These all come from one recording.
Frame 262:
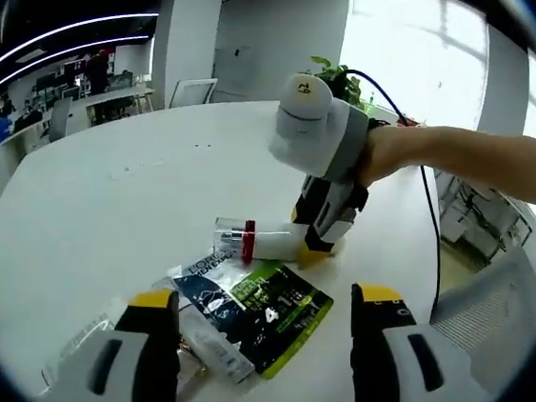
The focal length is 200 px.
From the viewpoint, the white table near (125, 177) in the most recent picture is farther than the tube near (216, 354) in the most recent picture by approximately 21.8 cm.
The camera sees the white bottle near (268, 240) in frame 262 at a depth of 23.1 cm.
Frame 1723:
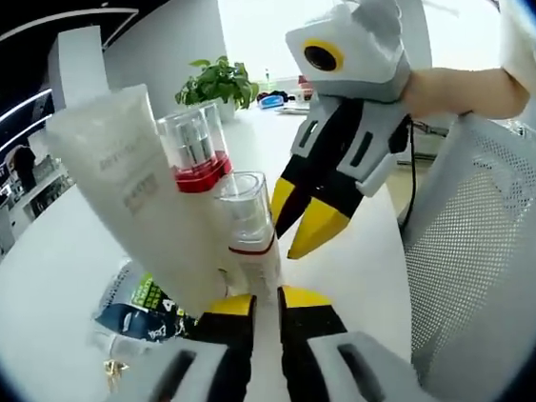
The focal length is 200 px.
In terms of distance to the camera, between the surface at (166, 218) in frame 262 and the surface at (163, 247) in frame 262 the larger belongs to the surface at (166, 218) in frame 262.
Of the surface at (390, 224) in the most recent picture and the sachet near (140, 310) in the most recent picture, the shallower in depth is the sachet near (140, 310) in the most recent picture.
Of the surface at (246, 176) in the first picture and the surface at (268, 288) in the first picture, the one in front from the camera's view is the surface at (268, 288) in the first picture.
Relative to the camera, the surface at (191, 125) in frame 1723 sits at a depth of 10.4 cm.
